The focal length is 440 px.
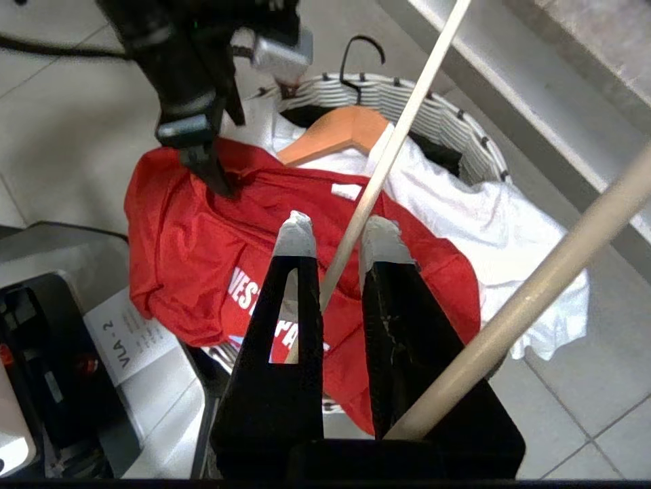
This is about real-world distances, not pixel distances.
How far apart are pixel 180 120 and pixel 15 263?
0.404 metres

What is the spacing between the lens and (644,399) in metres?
0.685

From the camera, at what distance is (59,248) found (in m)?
0.561

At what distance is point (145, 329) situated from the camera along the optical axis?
20.70 inches

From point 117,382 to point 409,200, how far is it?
1.317 feet

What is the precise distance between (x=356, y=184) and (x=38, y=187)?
0.744m

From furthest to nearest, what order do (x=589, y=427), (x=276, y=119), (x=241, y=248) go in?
(x=589, y=427) > (x=276, y=119) > (x=241, y=248)

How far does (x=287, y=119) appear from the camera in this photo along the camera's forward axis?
20.77 inches

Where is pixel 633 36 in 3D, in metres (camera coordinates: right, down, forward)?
(0.359, -0.243, 0.533)

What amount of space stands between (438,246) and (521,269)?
9.0 cm

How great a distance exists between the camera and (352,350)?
363 millimetres

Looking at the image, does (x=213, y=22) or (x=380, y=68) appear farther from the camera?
(x=380, y=68)

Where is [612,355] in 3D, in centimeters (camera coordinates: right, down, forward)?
(44.4, 17.2, 70.4)

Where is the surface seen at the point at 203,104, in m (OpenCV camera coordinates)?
(-0.090, -0.104, 0.324)

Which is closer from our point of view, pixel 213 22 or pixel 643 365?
pixel 213 22

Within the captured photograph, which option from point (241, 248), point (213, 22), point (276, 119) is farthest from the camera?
point (276, 119)

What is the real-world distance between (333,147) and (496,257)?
0.655ft

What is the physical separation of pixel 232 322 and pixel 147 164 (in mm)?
208

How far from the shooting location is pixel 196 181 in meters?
0.423

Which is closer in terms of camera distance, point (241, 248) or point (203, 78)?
point (203, 78)

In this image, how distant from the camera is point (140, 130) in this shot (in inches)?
34.00

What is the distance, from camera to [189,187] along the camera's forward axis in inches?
17.44

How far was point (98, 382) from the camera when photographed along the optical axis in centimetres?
52.2
